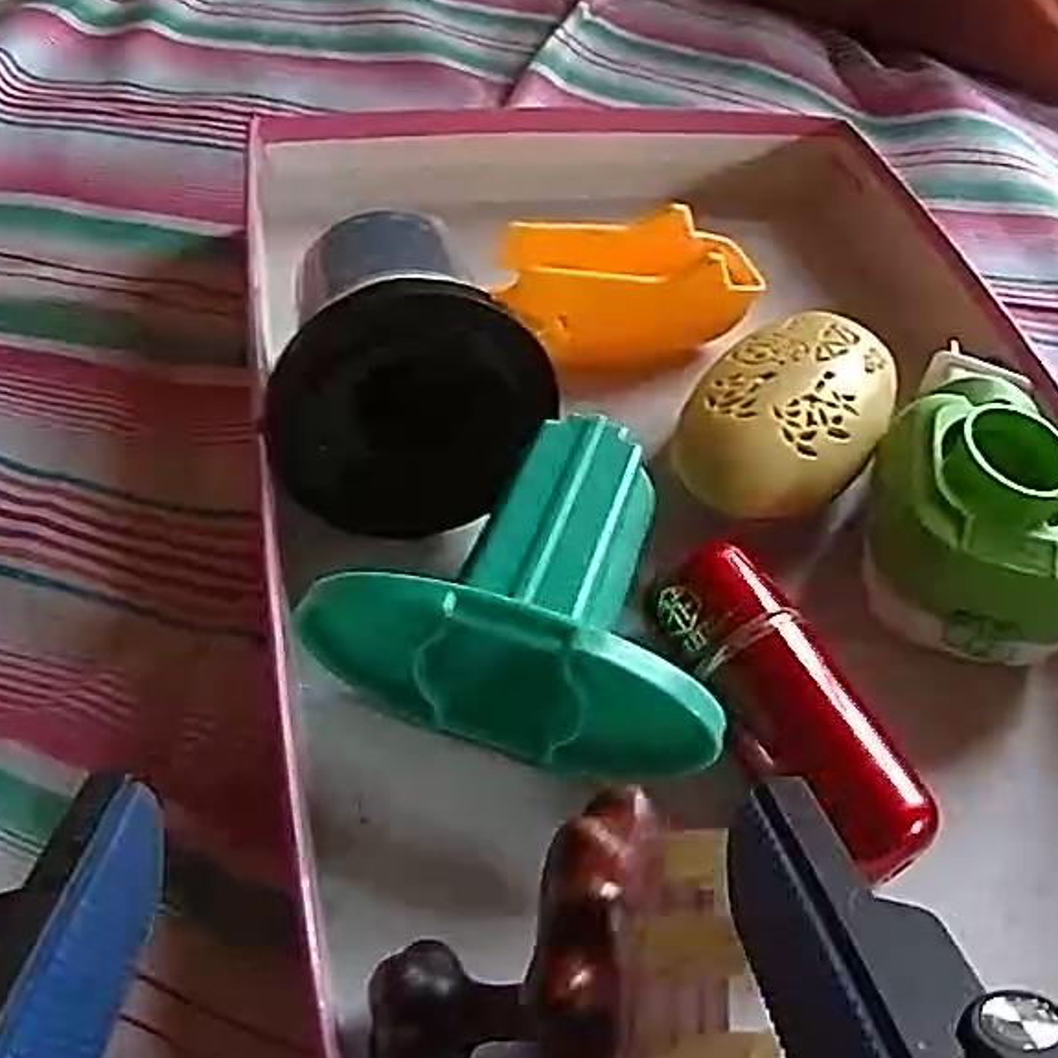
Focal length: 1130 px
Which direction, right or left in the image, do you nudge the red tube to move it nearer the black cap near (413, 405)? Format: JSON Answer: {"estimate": "left"}
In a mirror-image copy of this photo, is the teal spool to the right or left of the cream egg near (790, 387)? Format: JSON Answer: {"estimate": "right"}
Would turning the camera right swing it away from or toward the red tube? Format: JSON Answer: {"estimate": "toward"}
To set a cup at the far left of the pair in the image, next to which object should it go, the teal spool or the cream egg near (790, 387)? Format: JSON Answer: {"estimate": "the teal spool"}
